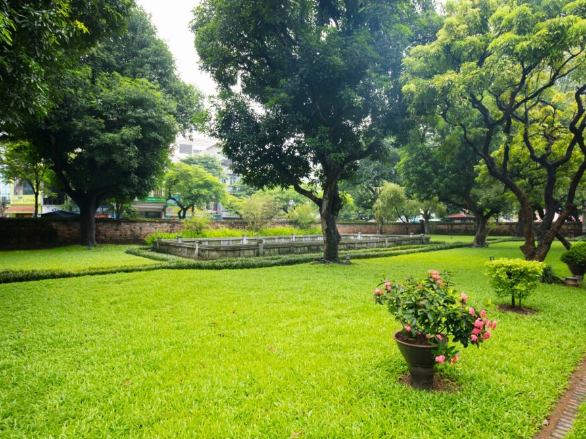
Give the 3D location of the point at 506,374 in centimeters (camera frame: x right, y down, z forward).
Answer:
(221, 160, 332)

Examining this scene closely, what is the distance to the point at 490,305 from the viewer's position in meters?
5.99

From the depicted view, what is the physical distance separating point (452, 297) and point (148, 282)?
282 inches

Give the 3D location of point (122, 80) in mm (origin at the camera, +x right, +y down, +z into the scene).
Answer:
(-8039, -6550, 15525)

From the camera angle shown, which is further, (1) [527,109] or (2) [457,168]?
(2) [457,168]

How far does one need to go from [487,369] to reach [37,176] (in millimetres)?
26068

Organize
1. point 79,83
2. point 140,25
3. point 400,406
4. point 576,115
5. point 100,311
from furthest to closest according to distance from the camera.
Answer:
point 140,25, point 79,83, point 576,115, point 100,311, point 400,406

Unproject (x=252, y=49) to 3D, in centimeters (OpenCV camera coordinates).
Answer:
(-135, -566, 1086)

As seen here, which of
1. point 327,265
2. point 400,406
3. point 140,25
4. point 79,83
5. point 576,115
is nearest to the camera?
point 400,406

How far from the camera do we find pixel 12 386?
3120 millimetres

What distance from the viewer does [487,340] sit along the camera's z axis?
423 cm

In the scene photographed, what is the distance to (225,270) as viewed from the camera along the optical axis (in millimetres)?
10212

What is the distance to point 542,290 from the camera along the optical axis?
739 cm

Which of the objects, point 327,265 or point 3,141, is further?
point 3,141

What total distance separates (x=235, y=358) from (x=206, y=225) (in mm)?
16920

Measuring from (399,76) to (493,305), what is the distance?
771 cm

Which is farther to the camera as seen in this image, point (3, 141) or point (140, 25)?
point (140, 25)

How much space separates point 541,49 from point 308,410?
868 centimetres

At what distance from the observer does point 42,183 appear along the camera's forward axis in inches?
1163

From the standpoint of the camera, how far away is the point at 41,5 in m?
5.49

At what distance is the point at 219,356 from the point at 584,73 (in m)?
10.6

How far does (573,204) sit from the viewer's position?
317 inches

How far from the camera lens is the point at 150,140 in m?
15.9
